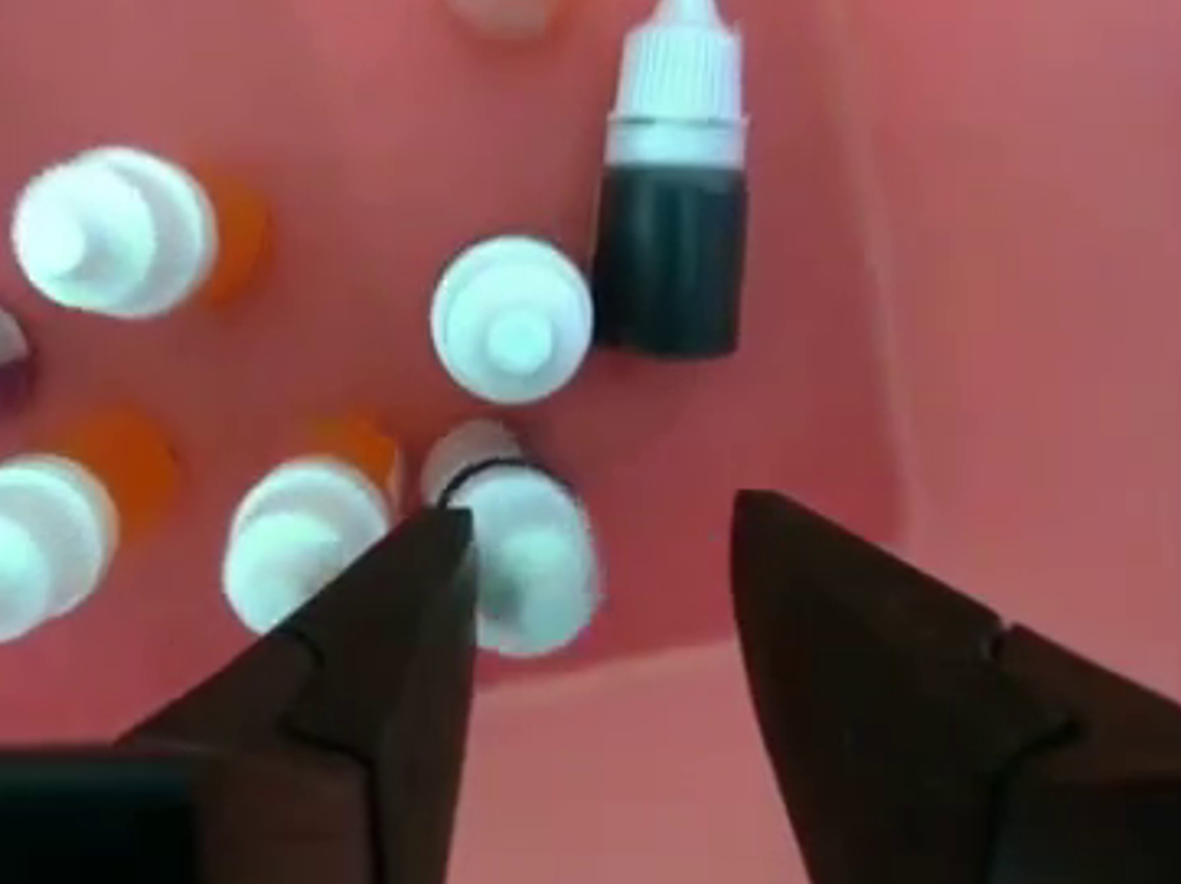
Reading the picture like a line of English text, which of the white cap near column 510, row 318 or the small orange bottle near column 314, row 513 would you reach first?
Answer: The small orange bottle.
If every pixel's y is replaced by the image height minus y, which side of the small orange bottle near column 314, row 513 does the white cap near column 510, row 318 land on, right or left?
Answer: Right.
